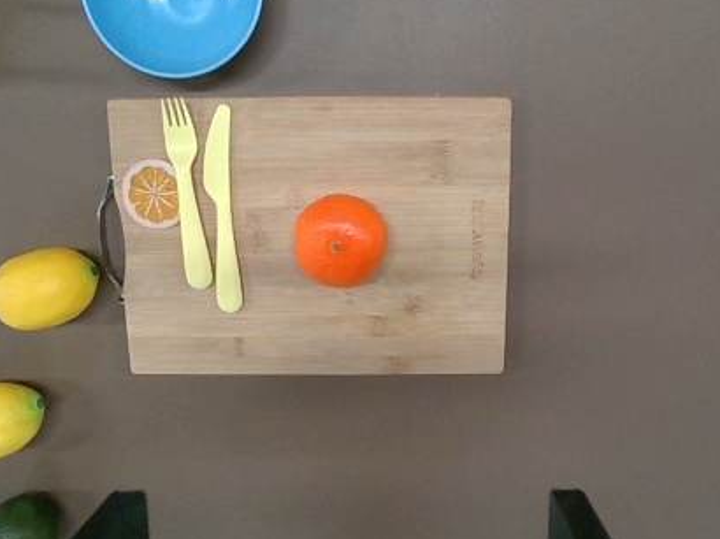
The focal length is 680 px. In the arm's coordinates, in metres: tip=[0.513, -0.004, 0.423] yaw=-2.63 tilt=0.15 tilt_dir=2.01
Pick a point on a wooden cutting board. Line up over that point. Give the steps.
Wooden cutting board: at (425, 160)
Spot straight below the gripper: (386, 205)
Offset right in the image ≈ 0.033 m
Offset up in the image ≈ 0.036 m
Image right, in the arm's axes = (cos(yaw), sin(yaw)) = (cos(-2.63), sin(-2.63)) = (-0.872, -0.490)
Image up, in the arm's axes = (-sin(yaw), cos(yaw)) = (0.490, -0.872)
Move = offset right · image right + offset up · image up = 0.033 · (-0.872, -0.490) + 0.036 · (0.490, -0.872) = (-0.011, -0.048) m
Goal = tip + move = (0.513, -0.004) + (-0.011, -0.048) = (0.502, -0.052) m
Length of the move = √((-0.011)² + (-0.048)²) = 0.049 m
Lined up before moving (within 0.02 m)? 0.049 ≥ 0.02, so no
